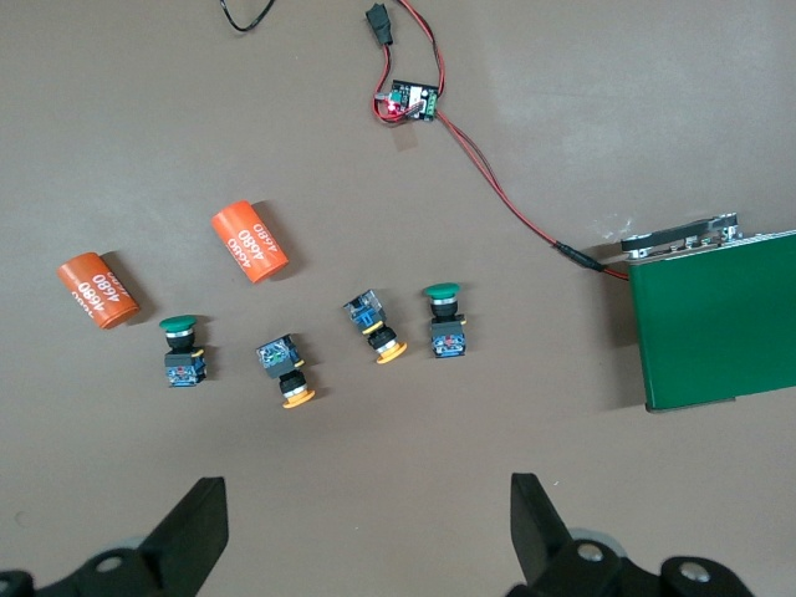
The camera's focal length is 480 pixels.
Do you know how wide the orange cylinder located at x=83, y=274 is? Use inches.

1.9 inches

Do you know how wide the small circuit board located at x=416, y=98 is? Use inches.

1.4 inches

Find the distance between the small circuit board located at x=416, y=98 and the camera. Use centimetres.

50.0 centimetres

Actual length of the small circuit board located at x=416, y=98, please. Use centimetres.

4.9 centimetres

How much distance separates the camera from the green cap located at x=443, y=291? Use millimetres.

515 millimetres

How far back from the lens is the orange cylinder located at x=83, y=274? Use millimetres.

526 millimetres

